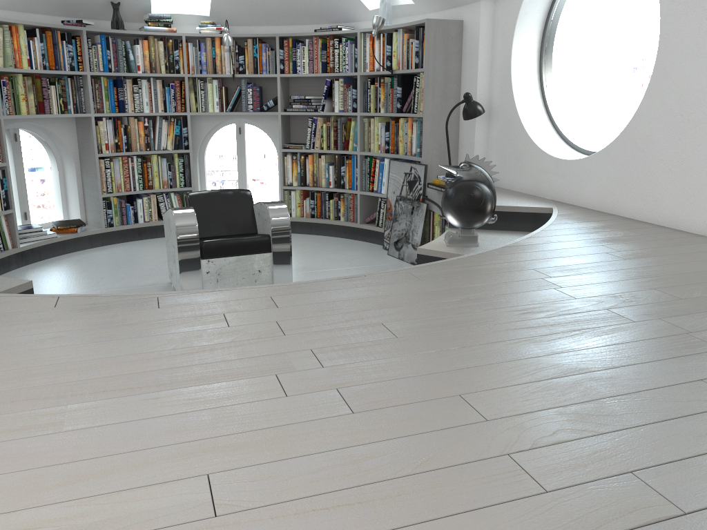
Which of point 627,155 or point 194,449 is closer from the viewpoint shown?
point 194,449

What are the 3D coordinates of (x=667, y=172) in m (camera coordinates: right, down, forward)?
(1.76, -0.42, 3.44)

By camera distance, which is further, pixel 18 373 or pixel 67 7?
pixel 67 7

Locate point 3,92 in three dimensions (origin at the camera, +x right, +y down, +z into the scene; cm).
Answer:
(-289, -127, 506)

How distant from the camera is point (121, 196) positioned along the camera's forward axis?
6.40m

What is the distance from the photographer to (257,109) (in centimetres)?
636

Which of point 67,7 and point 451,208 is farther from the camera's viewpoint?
point 67,7

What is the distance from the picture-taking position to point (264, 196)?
31.7 m

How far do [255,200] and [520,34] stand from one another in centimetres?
2752

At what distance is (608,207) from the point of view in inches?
153

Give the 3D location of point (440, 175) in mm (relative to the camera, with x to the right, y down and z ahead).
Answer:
(707, -579, 4991)

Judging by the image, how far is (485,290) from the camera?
2312 mm

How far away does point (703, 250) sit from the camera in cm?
292

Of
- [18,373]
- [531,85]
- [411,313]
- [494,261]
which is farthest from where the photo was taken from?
[531,85]

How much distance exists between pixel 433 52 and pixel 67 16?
348 centimetres

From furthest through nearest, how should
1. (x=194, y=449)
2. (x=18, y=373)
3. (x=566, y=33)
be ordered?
(x=566, y=33) > (x=18, y=373) > (x=194, y=449)

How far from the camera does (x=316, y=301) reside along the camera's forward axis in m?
2.19

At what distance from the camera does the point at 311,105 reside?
625cm

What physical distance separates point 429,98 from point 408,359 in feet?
12.7

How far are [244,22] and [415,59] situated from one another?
216 cm

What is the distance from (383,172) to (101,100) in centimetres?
280

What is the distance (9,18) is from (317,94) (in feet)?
9.42

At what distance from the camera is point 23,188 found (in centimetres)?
934
